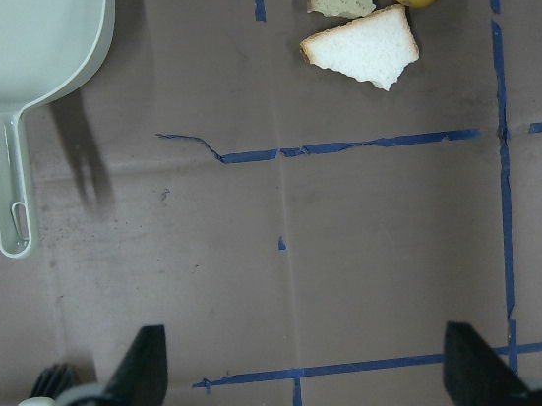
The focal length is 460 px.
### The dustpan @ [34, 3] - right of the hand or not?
No.

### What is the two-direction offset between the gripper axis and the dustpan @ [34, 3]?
Left: 0.246 meters and up: 0.190 meters.

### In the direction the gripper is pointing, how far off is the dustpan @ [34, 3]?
0.314 meters.

